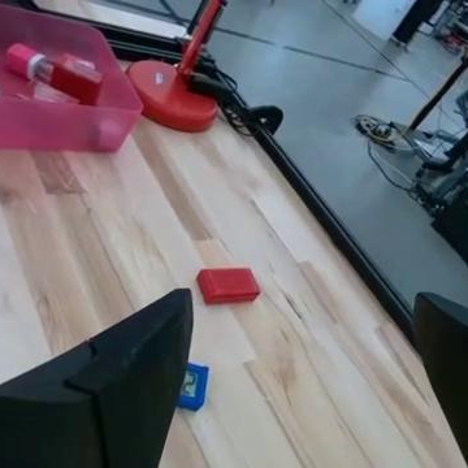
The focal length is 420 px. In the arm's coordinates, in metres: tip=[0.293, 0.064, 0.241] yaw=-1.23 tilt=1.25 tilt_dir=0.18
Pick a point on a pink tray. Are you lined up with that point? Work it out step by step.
Pink tray: pixel (116, 116)
Spot straight below the gripper: below the image
Offset right in the image ≈ -0.107 m
Offset up in the image ≈ 0.372 m
Image right, in the arm's axes = (cos(yaw), sin(yaw)) = (cos(-1.23), sin(-1.23)) = (0.334, -0.942)
Image up, in the arm's axes = (-sin(yaw), cos(yaw)) = (0.942, 0.334)
Move = offset right × image right + offset up × image up = -0.107 × (0.334, -0.942) + 0.372 × (0.942, 0.334) = (0.315, 0.225) m
Goal = tip + move = (0.293, 0.064) + (0.315, 0.225) = (0.608, 0.289) m
Distance to move = √(0.315² + 0.225²) = 0.387 m
Lined up (within 0.02 m)? 0.387 ≥ 0.02, so no
